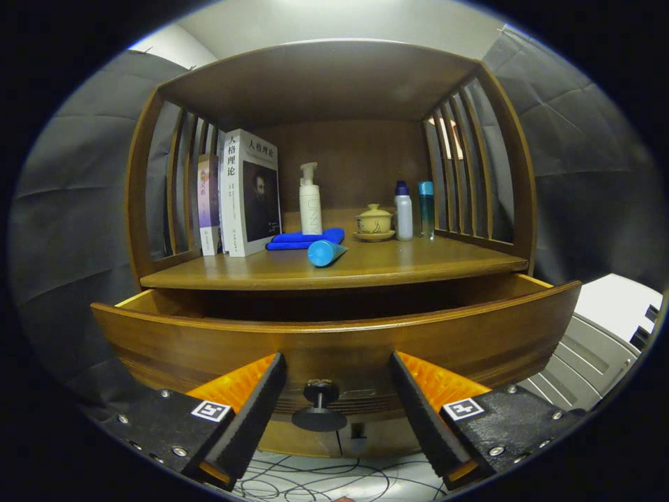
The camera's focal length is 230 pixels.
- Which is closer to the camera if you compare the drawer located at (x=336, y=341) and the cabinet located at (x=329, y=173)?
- the drawer
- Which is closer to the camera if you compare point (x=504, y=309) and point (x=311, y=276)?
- point (x=504, y=309)
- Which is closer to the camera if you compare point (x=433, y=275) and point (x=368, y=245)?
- point (x=433, y=275)
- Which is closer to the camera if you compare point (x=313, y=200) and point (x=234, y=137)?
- point (x=234, y=137)
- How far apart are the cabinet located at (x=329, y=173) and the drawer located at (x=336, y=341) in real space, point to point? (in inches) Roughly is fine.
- 19 inches
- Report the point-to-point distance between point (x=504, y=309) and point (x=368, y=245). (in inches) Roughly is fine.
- 12 inches
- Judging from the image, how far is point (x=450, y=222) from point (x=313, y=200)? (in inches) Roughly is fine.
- 12 inches
